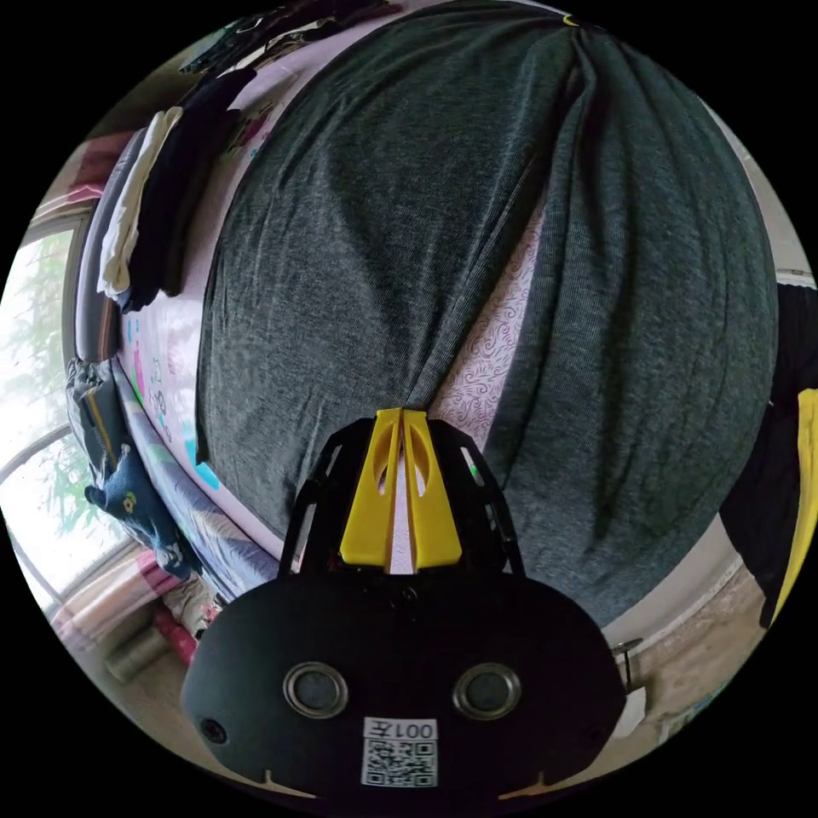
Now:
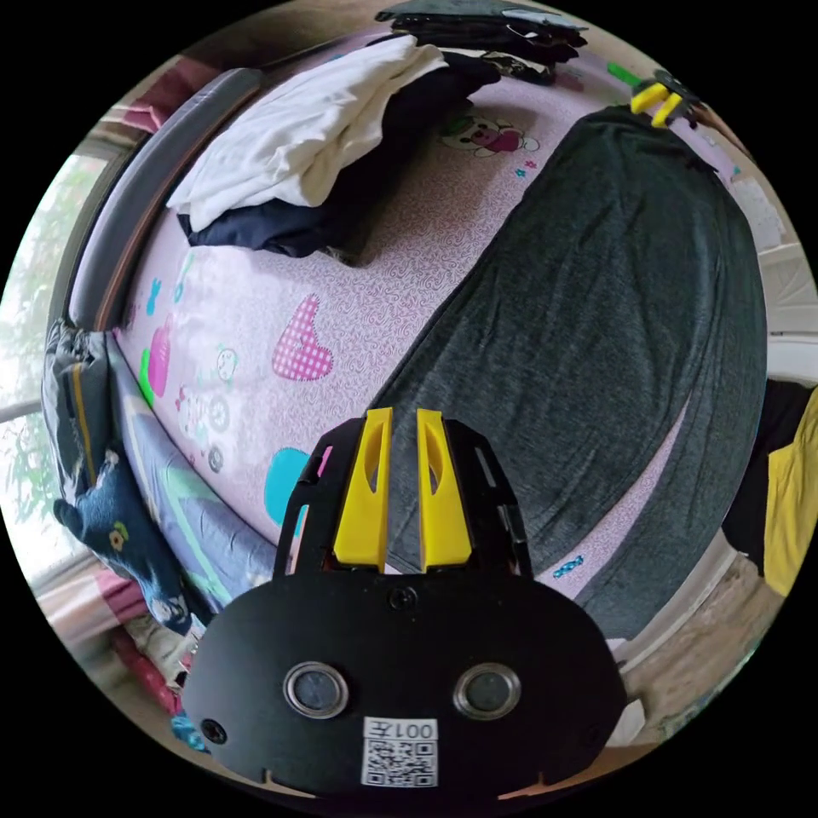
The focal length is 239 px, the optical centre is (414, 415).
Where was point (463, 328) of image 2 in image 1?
[215, 317]
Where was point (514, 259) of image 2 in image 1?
[235, 241]
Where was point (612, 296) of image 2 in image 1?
[313, 213]
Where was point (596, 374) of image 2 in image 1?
[300, 316]
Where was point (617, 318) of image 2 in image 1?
[319, 235]
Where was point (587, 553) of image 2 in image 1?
hidden
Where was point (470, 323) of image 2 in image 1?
[217, 311]
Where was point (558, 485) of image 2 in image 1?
[301, 446]
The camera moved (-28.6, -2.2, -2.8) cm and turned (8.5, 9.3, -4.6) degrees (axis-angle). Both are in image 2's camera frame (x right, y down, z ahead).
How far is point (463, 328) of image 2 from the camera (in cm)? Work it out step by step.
Match in image 1: (215, 317)
Lens distortion: too large to triangulate
Depth ≈ 20.3 cm
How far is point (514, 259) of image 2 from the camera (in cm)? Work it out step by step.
Match in image 1: (235, 241)
Lens distortion: too large to triangulate
Depth ≈ 18.4 cm
